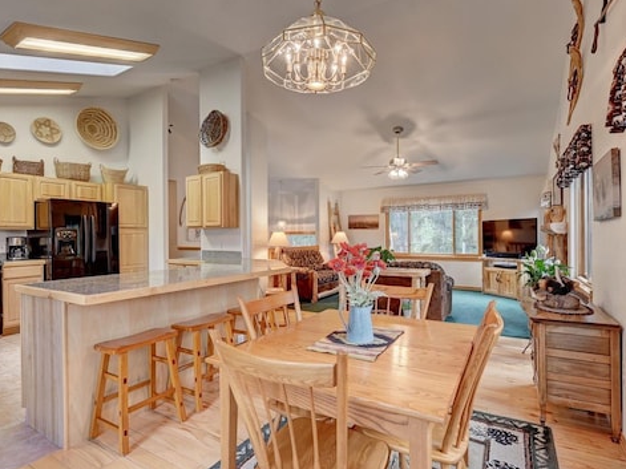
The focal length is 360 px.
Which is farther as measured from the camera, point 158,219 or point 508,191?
point 508,191

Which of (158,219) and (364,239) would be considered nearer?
(158,219)

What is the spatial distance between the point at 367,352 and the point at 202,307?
1.86m

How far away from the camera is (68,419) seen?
6.96 feet

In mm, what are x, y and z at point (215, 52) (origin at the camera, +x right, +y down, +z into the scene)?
(-1060, -1992, 3944)

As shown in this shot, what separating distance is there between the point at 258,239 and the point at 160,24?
9.03 ft

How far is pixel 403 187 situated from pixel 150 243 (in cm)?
573

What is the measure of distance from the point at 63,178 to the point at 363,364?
519cm

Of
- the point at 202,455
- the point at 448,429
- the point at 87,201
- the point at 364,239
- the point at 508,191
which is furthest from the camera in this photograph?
the point at 364,239

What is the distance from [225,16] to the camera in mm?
3248

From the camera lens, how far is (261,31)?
3.56 meters

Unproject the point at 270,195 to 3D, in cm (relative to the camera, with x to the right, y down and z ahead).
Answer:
(-103, -94, 881)

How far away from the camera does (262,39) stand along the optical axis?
3.73 metres

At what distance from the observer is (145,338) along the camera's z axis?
2.30m

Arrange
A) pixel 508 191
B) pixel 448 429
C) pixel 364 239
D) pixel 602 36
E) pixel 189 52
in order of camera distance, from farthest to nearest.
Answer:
pixel 364 239, pixel 508 191, pixel 189 52, pixel 602 36, pixel 448 429

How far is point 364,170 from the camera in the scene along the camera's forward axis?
776 cm

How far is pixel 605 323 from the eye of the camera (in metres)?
2.14

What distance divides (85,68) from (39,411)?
11.7 ft

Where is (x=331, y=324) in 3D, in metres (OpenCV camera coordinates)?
(0.11, 0.52, 2.06)

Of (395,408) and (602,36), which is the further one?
(602,36)

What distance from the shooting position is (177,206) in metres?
6.80

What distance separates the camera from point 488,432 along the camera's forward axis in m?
2.26

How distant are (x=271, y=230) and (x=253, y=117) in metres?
3.67
